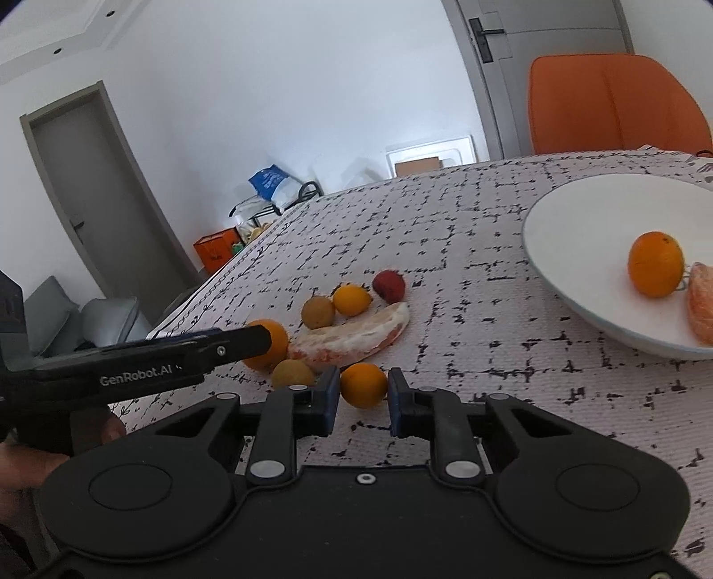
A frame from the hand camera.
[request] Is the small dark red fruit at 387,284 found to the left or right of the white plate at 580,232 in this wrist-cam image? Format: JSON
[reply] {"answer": "left"}
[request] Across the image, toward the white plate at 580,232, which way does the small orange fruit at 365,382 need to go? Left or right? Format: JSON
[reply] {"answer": "right"}
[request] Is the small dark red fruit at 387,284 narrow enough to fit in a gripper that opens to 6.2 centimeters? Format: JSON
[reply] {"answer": true}
